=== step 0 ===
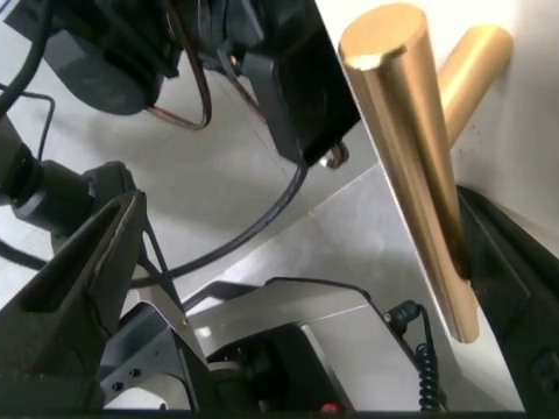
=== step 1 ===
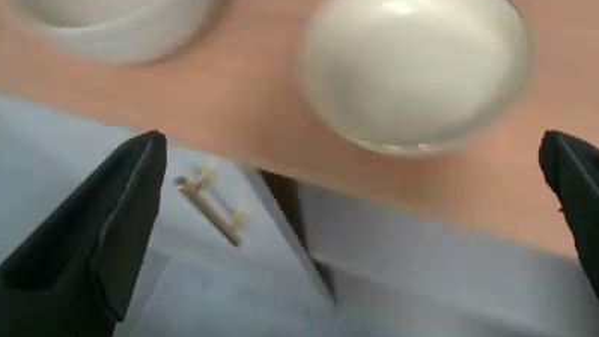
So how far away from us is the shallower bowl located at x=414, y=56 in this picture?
Relative to the camera, the shallower bowl located at x=414, y=56 sits at a depth of 31.8 centimeters.
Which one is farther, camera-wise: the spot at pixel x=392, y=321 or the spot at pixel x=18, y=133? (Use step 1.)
Between the spot at pixel x=392, y=321 and the spot at pixel x=18, y=133, the one lying at greater depth is the spot at pixel x=392, y=321.
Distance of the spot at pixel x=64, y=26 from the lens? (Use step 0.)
The scene depth at the spot at pixel x=64, y=26 is 21.3 centimeters.
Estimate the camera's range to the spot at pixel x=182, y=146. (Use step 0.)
Seen from the camera, the spot at pixel x=182, y=146 lies at a depth of 70.4 centimeters.
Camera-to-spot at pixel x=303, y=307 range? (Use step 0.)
Relative to the camera, the spot at pixel x=303, y=307 sits at a depth of 59.7 centimeters.
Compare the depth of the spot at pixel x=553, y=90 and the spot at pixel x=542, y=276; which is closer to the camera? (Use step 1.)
From the camera's viewpoint, the closer of the spot at pixel x=553, y=90 and the spot at pixel x=542, y=276 is the spot at pixel x=553, y=90.
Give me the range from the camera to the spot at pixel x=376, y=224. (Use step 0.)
The estimated depth of the spot at pixel x=376, y=224 from the camera is 88.5 centimeters.
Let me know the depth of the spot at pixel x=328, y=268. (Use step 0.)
The spot at pixel x=328, y=268 is at a depth of 91.8 centimeters.
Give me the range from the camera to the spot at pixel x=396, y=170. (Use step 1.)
Relative to the camera, the spot at pixel x=396, y=170 sits at a depth of 28.8 centimeters.
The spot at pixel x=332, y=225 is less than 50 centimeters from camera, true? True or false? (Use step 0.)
False
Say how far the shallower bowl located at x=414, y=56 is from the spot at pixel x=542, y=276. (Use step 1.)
Straight-line distance, the shallower bowl located at x=414, y=56 to the spot at pixel x=542, y=276: 40.4 centimeters.
